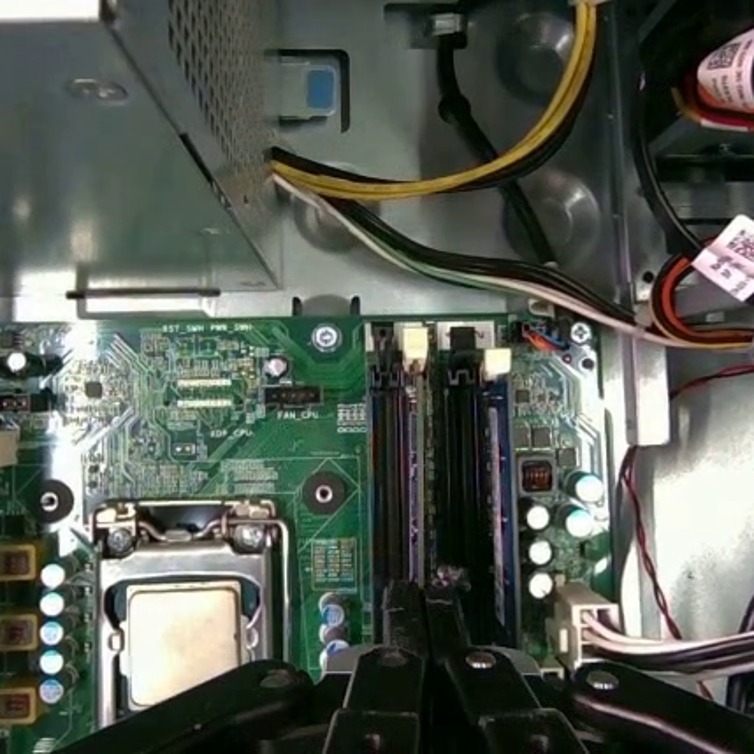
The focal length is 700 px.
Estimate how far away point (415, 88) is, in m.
0.216
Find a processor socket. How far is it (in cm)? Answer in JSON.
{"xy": [178, 623], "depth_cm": 18.4}
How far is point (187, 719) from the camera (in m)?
0.084
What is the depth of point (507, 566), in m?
0.175
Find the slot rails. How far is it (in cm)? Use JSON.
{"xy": [424, 457], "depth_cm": 19.0}
